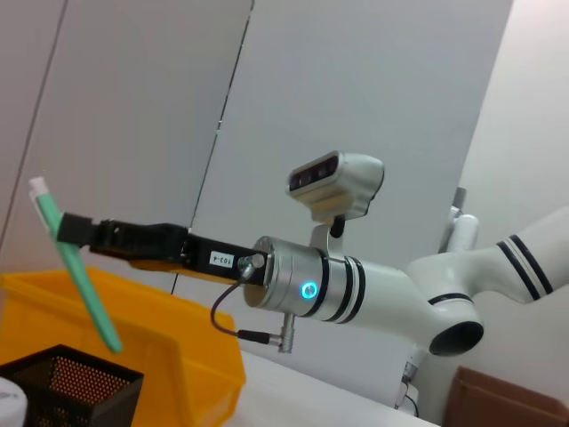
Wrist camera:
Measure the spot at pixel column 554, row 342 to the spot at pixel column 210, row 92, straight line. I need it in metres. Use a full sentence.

Taking depth into account, the spot at pixel column 554, row 342 and the spot at pixel column 210, row 92 are 2.525 m apart.

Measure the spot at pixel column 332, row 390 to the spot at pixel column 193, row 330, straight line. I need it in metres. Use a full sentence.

Taking depth into account, the spot at pixel column 332, row 390 and the spot at pixel column 193, row 330 are 0.312 m apart.

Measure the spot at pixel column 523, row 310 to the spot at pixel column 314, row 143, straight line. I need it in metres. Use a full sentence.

Taking depth into account, the spot at pixel column 523, row 310 and the spot at pixel column 314, row 143 are 2.301 m apart.

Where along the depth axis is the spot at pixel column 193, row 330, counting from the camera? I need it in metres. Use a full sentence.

The distance between the lens and the spot at pixel column 193, row 330 is 0.586 m.

